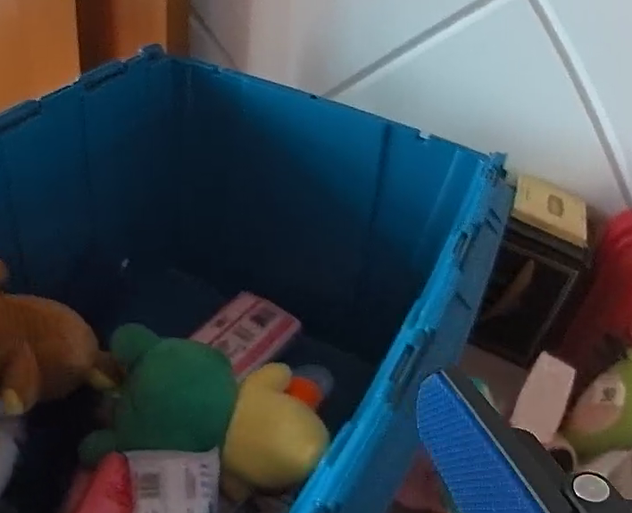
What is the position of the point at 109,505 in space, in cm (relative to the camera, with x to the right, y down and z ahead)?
(-13.8, 18.2, 34.5)

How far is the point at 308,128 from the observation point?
0.549 m

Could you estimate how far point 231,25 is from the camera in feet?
2.402

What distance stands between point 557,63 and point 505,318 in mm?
317

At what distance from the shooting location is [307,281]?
0.642 meters

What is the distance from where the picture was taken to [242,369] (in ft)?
1.862

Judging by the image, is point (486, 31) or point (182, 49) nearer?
point (486, 31)

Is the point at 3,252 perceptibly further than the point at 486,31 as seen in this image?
No

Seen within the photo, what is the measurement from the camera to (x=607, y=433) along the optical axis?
49.4cm

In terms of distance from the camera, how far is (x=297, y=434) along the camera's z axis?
15.51 inches

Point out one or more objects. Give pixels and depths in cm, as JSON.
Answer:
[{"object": "white wipes packet", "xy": [169, 502], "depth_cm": 34.5}, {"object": "green plush", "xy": [624, 395], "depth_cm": 49.2}, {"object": "blue crate", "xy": [392, 386], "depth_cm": 26.4}]

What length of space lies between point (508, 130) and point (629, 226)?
205 millimetres

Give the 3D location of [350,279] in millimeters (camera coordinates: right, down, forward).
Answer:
(39, 26, 616)

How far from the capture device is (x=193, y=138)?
24.27 inches

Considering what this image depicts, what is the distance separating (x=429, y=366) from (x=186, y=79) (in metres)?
0.441

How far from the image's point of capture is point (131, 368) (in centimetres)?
42.2

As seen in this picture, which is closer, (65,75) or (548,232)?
(548,232)

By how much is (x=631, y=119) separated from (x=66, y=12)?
75.6 cm
